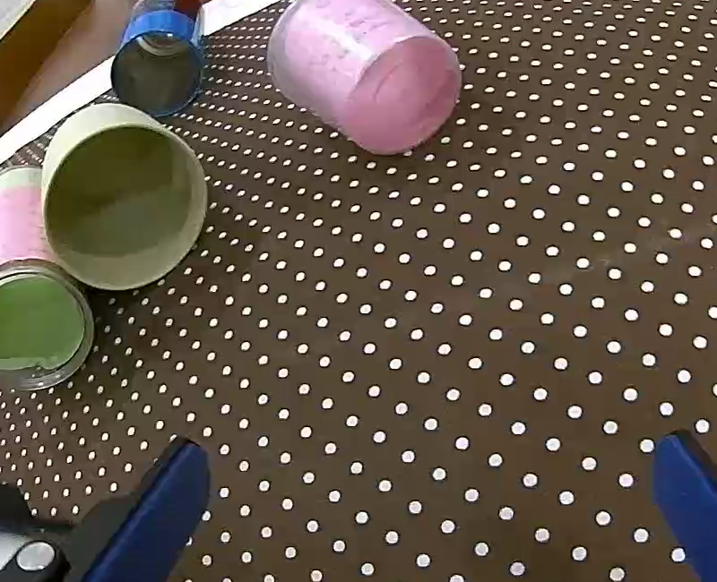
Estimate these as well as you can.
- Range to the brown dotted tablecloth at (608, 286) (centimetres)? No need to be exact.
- About 17 cm.
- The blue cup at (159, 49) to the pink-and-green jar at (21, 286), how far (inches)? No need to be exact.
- About 7 in.
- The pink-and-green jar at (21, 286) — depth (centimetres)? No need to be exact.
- About 22 cm.
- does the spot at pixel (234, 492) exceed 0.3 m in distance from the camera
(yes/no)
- No.
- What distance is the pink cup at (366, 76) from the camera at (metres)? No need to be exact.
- About 0.20 m.
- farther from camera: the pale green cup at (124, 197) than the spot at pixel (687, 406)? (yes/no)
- Yes.
